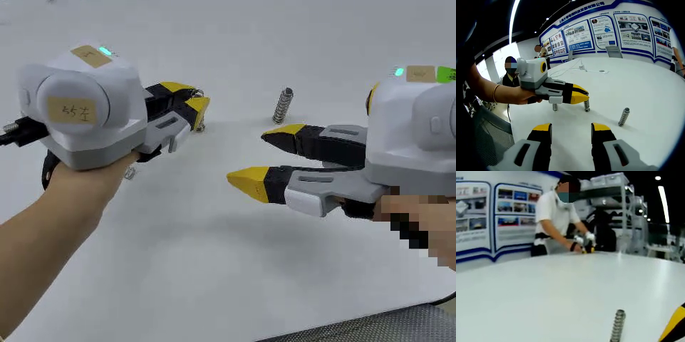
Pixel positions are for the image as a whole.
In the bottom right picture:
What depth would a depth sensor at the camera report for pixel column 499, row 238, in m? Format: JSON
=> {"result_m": 2.06}
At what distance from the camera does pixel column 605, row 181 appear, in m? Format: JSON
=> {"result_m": 2.28}
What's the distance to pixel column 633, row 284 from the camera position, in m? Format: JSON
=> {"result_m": 0.49}
